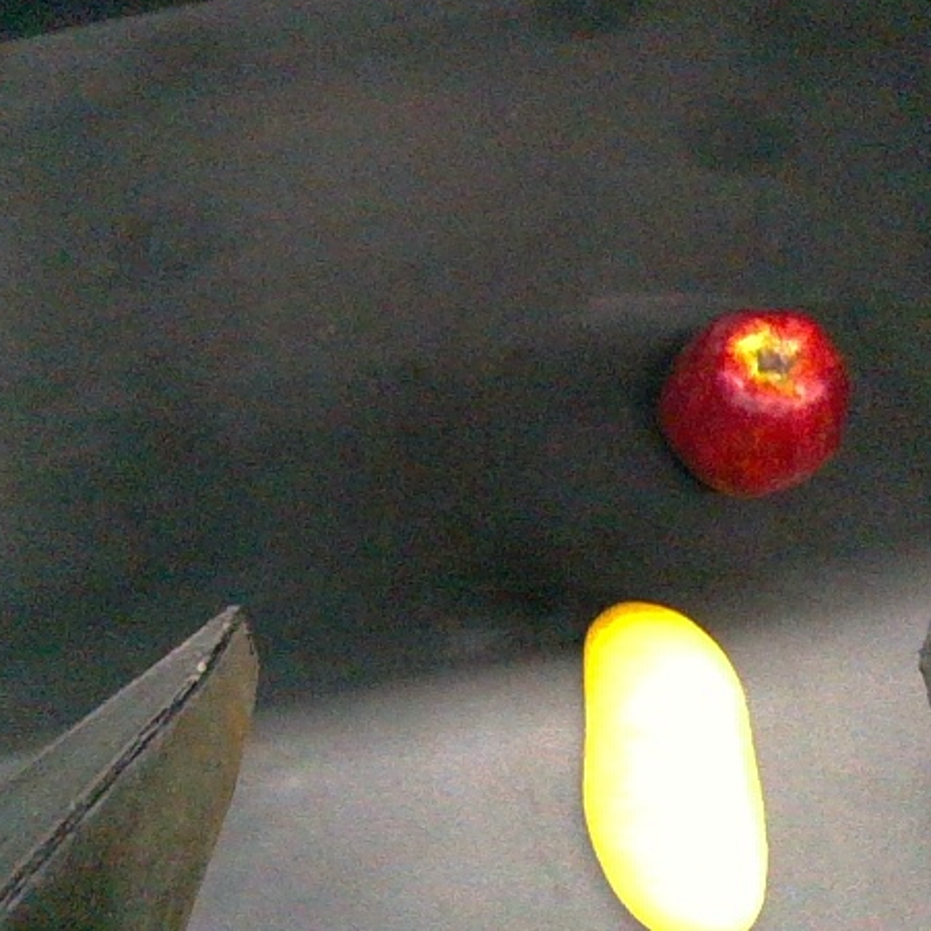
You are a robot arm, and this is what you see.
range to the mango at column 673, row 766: 27.5 cm
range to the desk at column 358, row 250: 43.7 cm
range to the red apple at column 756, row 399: 30.5 cm
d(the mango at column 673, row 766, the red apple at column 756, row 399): 13.4 cm
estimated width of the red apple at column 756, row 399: 7.5 cm
